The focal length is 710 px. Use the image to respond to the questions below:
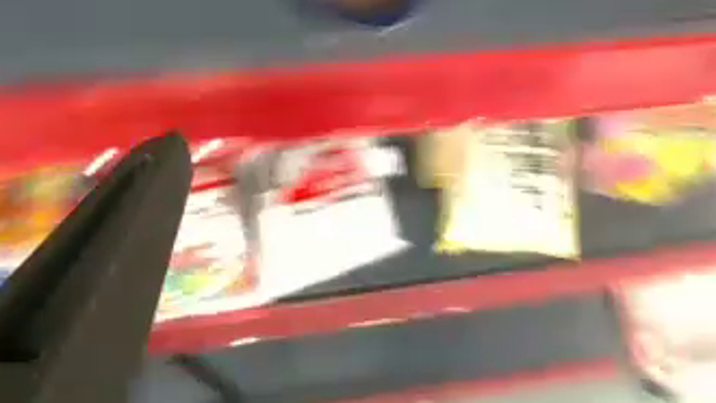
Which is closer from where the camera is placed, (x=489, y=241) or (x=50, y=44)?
(x=50, y=44)

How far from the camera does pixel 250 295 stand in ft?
2.263

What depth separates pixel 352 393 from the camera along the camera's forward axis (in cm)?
105.3

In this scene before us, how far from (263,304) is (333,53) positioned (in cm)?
42.1

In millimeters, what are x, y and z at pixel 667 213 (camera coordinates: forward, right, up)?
(750, 333, -13)

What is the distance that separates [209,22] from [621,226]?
1.819 feet

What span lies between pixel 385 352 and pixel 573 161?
462mm

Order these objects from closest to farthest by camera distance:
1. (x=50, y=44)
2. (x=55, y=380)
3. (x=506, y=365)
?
(x=55, y=380) < (x=50, y=44) < (x=506, y=365)

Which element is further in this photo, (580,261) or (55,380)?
(580,261)

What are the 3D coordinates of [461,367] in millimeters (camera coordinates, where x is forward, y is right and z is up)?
(1074, 156, -250)

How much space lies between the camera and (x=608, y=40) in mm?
326

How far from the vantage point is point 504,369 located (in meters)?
1.078

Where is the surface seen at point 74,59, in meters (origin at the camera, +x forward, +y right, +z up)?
(0.311, -0.120, 0.061)

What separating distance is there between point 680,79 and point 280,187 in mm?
421

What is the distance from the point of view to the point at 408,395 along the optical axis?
1059mm

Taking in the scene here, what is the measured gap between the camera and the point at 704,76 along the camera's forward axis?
1.144ft

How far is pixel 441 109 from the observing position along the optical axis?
13.23 inches

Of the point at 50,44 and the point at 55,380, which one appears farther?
the point at 50,44

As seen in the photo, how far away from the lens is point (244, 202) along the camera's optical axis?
2.290 feet

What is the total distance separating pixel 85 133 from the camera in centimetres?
31.5

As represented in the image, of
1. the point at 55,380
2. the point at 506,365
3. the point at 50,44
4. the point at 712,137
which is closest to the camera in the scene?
the point at 55,380

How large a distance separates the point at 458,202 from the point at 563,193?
0.112 meters

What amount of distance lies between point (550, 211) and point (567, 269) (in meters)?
0.064
